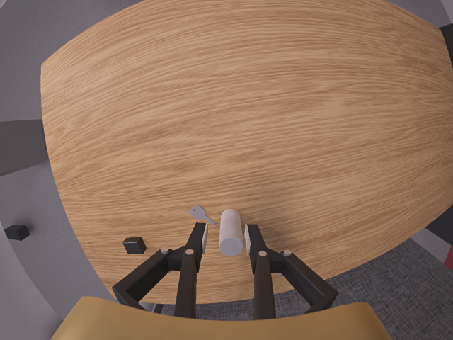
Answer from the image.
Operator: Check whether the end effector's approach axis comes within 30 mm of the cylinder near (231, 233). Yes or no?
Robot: No.
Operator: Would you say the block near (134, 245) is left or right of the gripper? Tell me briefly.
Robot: My answer: left.
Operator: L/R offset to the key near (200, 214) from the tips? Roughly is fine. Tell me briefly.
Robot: 44 mm left, approximately.
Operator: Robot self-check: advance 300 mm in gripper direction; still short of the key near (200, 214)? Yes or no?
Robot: No.
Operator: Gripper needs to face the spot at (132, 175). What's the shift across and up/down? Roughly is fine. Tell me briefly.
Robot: Roughly 162 mm left and 4 mm up.
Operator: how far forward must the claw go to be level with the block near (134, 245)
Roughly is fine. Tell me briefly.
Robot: About 133 mm.
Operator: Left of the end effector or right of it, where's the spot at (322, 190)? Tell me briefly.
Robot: Hmm, right.
